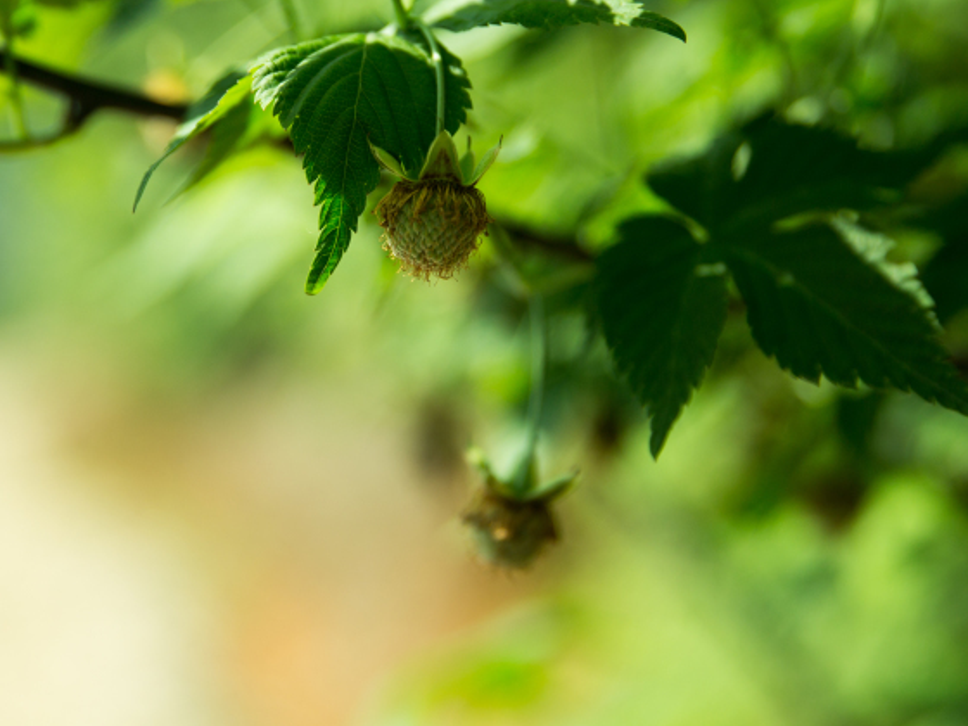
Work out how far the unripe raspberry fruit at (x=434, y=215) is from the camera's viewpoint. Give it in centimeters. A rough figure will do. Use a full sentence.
The camera sees the unripe raspberry fruit at (x=434, y=215) at a depth of 12 centimeters.
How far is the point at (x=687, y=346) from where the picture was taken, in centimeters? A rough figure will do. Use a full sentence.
The depth of the point at (x=687, y=346) is 13 centimeters.
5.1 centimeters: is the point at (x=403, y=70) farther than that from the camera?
Yes
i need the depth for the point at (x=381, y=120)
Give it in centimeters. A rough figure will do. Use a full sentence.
The point at (x=381, y=120) sits 11 centimeters from the camera.
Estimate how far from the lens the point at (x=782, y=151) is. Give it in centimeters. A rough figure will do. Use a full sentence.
In this image, the depth of the point at (x=782, y=151) is roughly 15 centimeters.
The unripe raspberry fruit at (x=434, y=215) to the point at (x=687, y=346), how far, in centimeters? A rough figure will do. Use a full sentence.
From the unripe raspberry fruit at (x=434, y=215) to the point at (x=687, y=346) it is 4 centimeters.
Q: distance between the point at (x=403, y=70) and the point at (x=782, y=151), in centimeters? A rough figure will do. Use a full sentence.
The real-world distance between the point at (x=403, y=70) and the point at (x=782, y=151) is approximately 6 centimeters.
